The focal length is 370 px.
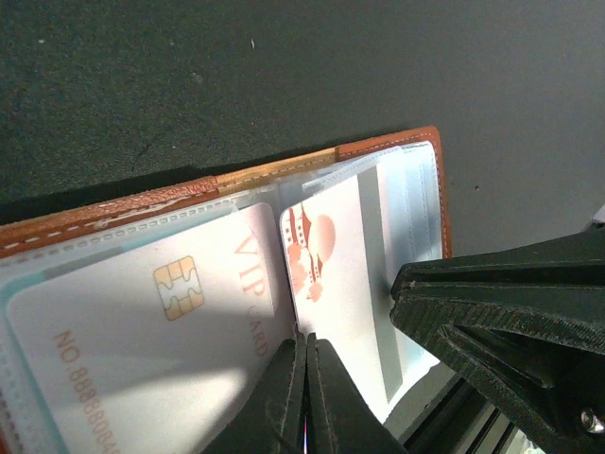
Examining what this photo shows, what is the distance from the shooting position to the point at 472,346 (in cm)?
11.9

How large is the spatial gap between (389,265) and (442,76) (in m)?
0.090

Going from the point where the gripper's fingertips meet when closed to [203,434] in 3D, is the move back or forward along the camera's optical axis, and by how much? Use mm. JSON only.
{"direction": "back", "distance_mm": 18}

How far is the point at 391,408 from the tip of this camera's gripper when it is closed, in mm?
67

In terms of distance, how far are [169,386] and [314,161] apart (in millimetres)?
69

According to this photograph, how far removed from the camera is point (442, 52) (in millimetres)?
158

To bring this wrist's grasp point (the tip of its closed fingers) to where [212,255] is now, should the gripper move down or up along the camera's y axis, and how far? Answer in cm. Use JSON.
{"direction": "up", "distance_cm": 2.8}

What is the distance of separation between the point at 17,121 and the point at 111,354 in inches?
1.69

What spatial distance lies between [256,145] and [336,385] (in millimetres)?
61

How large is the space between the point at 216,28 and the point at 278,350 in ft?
0.248

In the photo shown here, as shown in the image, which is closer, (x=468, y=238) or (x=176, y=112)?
(x=176, y=112)

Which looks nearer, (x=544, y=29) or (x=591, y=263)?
(x=591, y=263)

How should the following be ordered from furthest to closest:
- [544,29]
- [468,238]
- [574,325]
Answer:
[544,29] → [468,238] → [574,325]

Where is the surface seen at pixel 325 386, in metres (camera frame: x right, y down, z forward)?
(0.004, 0.028, 0.066)

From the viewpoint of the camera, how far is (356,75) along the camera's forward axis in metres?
0.121

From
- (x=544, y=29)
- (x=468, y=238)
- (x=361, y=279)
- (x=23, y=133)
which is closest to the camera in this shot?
(x=23, y=133)

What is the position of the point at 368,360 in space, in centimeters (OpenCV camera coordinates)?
(2.2, 4.4, 12.4)

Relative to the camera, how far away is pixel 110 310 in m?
0.063

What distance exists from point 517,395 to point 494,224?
122mm

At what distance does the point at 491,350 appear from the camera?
0.123 meters

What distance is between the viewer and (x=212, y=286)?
3.01 inches

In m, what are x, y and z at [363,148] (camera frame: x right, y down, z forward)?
(0.020, -0.027, 0.123)

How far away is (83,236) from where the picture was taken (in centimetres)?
6.5

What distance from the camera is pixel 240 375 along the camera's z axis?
8.4 cm

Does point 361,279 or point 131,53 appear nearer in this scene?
point 131,53

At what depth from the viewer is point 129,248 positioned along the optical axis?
6.6 centimetres

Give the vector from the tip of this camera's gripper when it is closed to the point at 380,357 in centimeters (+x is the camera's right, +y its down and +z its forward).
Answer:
(2.6, 1.2, 3.4)
